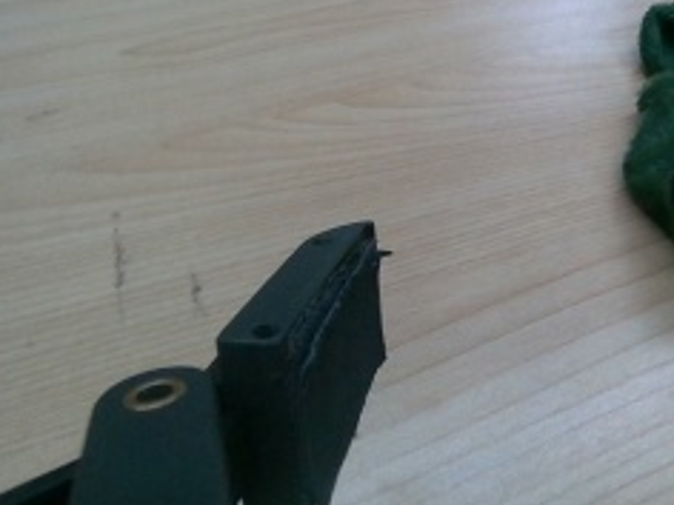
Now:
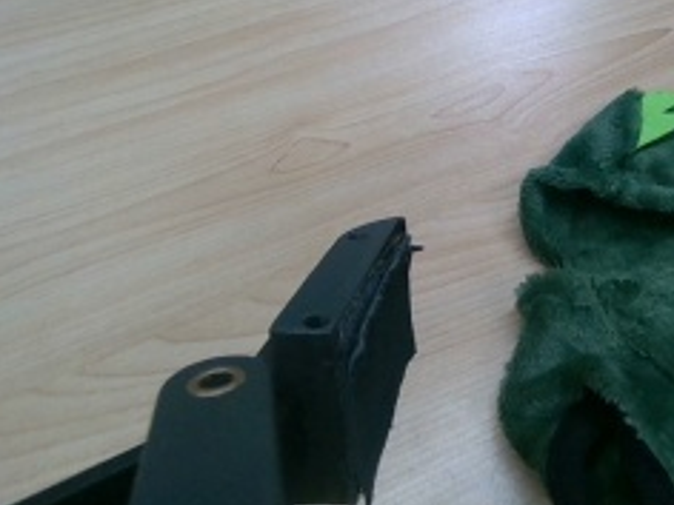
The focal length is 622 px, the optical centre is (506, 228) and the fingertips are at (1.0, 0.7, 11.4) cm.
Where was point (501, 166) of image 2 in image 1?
[621, 14]
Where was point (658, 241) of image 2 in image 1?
out of view
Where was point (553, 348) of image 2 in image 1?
[671, 127]
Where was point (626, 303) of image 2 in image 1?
out of view
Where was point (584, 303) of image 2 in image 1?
out of view
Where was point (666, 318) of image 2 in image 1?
out of view
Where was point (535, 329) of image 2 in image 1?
[656, 114]
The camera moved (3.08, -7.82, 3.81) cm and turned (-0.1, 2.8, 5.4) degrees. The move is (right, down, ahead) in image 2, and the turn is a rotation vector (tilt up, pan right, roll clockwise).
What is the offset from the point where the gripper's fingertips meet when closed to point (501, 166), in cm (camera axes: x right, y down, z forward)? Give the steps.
Same point in image 1: (621, 14)
Lens distortion: small
Corrected for the turn = (621, 14) rotated by (0.1, -2.8, -5.4) degrees = (569, 6)
Disparity in y = 6 - 166 = -160 px
Pixels from centre = 6 - 228 = -222 px
Depth = (focal length · move down - pixels from centre · move ahead) / disparity = (622 · (-7.82) - (-222) · 3.81) / (-160) = (-4864.04 - (-845.82)) / (-160) = -4018.22 / (-160) = 25.1 cm
Right of the camera = (x - centre x) · depth / focal length = (501 - 506) · 25.1 / 622 = -0.2 cm
Down from the camera = (y - centre y) · depth / focal length = (166 - 228) · 25.1 / 622 = -2.5 cm
Offset = (right, down, depth) - fingertips = (-0.2, -2.5, 25.1) - (1.0, 0.7, 11.4) = (-1.2, -3.2, 13.7) cm
Between the fingers? no
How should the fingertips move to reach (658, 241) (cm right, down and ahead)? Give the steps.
Same point in image 1: out of view, so can't triangulate
Estimated depth ≈ 22.7 cm
Right of the camera = (x - centre x) · depth / focal length = (658 - 506) · 22.7 / 622 = 5.5 cm
Down from the camera = (y - centre y) · depth / focal length = (241 - 228) · 22.7 / 622 = 0.5 cm
Offset = (right, down, depth) - fingertips = (5.5, 0.5, 22.7) - (1.0, 0.7, 11.4) = (4.5, -0.2, 11.3) cm
Between the fingers? no
